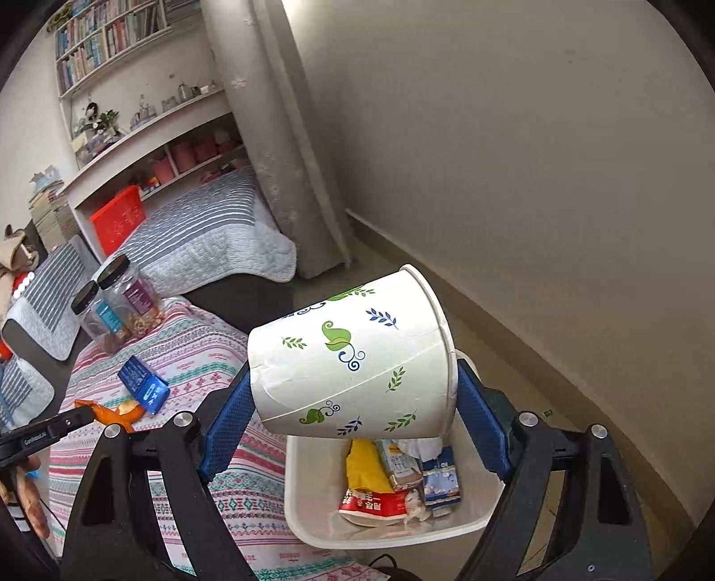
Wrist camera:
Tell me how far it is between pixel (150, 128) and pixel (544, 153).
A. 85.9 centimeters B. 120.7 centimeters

B

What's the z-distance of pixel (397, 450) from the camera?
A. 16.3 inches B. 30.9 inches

A

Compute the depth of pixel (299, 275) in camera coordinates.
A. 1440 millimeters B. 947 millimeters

B

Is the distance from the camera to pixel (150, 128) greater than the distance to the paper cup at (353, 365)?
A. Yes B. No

A

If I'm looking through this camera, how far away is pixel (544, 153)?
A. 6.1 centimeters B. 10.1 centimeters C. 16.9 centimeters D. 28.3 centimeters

D

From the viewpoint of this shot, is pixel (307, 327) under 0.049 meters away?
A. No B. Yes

A

